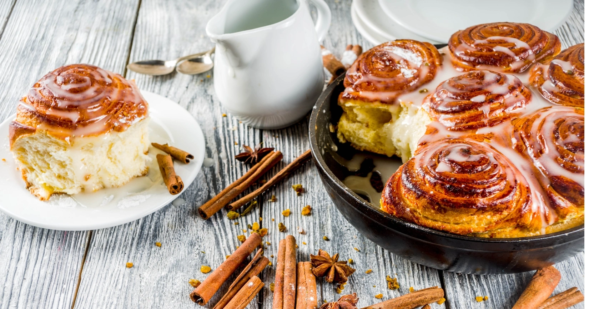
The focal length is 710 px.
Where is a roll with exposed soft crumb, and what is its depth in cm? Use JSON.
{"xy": [80, 132], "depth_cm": 46.6}
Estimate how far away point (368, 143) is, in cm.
52.1
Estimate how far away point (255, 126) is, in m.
0.573
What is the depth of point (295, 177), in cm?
53.3
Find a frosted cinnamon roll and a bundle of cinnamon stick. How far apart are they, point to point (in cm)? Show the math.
Frosted cinnamon roll: pixel (462, 191), depth ≈ 39.8 cm
Bundle of cinnamon stick: pixel (249, 182), depth ≈ 52.0 cm
Gap in the image plane ≈ 12.8 cm
Depth gap = 52.0 - 39.8 = 12.2 cm
Straight-line distance = √(gap in the image plane² + depth gap²) = √(12.8² + 12.2²) = 17.7 cm
